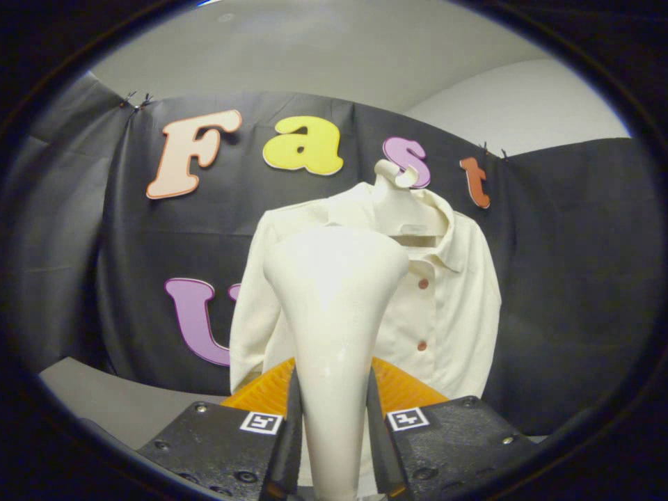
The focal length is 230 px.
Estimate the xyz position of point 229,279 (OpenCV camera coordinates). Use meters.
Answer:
(-0.253, 0.078, 0.510)

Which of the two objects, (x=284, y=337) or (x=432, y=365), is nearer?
(x=284, y=337)

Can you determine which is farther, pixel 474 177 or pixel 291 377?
pixel 474 177

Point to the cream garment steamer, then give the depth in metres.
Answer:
(334, 299), 0.115 metres

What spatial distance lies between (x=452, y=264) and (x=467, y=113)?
1687mm

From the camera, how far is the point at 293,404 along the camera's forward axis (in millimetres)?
79

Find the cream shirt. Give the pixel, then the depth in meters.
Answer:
(442, 299), 0.278 meters

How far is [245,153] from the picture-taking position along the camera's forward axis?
1.743 ft

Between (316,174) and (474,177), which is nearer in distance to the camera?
(316,174)

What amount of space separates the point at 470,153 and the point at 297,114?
78.2 cm

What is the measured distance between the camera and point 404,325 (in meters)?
0.252

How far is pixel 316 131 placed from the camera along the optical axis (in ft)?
1.967

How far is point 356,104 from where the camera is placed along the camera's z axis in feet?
2.220

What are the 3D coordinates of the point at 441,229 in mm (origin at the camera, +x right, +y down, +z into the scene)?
(156, -37, 305)

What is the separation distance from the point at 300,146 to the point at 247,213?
26.6cm

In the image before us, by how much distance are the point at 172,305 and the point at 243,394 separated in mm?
551

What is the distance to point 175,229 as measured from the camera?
46.6 cm

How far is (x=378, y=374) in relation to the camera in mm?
106

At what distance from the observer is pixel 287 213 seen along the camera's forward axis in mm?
255
